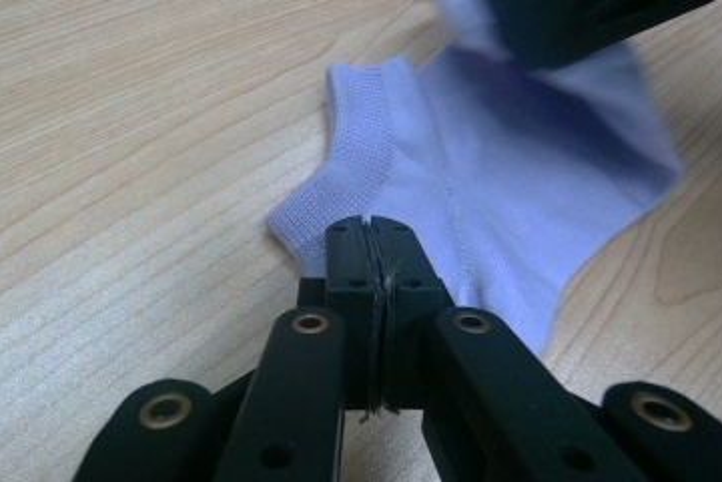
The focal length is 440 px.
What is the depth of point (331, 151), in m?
0.113
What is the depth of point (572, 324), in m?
0.114
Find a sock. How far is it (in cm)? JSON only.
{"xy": [512, 159], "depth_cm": 13.5}
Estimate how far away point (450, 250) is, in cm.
10.3
